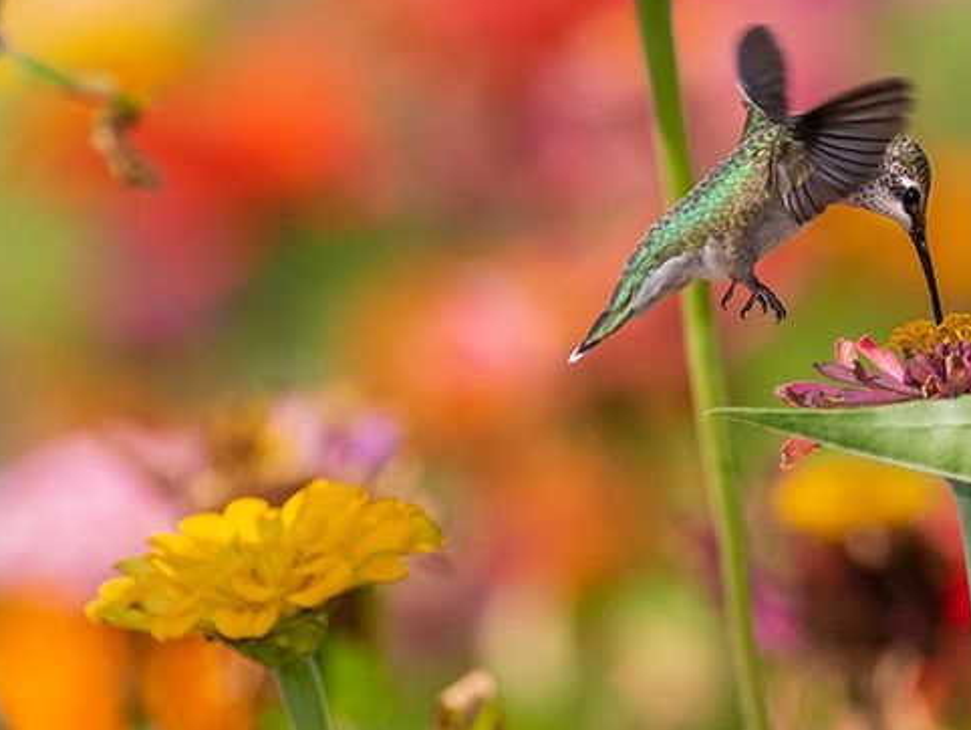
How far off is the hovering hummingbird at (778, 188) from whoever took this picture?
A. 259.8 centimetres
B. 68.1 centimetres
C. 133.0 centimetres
B
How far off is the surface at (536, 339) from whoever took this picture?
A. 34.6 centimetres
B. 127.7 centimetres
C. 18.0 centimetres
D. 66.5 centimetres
B
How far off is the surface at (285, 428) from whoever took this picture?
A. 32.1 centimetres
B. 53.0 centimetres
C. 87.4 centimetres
C
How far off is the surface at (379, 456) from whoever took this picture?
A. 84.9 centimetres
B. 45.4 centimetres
A
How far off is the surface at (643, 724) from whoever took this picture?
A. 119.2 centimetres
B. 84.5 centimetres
A
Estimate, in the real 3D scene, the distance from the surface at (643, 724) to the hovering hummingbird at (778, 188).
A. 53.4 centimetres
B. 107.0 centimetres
A
